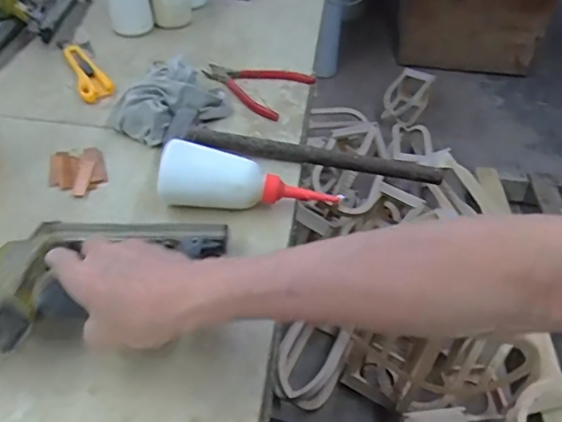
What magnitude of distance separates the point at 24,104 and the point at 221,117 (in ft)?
0.818

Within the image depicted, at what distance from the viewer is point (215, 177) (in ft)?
1.648

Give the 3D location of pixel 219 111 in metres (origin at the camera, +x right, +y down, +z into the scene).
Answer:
(-0.078, -0.127, 0.663)

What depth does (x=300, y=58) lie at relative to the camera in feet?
2.685

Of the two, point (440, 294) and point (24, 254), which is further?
point (24, 254)

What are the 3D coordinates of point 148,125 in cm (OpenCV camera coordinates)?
(-15.5, -10.0, 60.3)

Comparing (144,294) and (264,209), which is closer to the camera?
(144,294)

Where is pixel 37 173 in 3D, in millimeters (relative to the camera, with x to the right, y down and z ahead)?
(-269, -41, 571)

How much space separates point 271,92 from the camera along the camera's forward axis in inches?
27.94

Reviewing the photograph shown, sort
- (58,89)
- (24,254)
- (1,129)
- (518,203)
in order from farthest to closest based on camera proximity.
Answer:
(518,203) → (58,89) → (1,129) → (24,254)

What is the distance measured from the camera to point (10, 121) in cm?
62.8

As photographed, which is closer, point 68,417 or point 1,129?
point 68,417

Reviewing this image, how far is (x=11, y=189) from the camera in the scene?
551 millimetres

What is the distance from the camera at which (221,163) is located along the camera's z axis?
510 mm

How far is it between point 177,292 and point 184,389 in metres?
0.107

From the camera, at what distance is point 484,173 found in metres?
1.568

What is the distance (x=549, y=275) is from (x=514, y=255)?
19 millimetres

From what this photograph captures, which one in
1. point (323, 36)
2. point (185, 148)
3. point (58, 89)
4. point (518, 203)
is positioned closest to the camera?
point (185, 148)

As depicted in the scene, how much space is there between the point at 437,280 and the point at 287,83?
0.490 meters

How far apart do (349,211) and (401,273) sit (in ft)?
2.874

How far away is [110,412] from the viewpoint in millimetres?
380

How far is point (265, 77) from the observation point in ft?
2.380

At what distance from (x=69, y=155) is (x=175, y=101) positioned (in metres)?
0.137
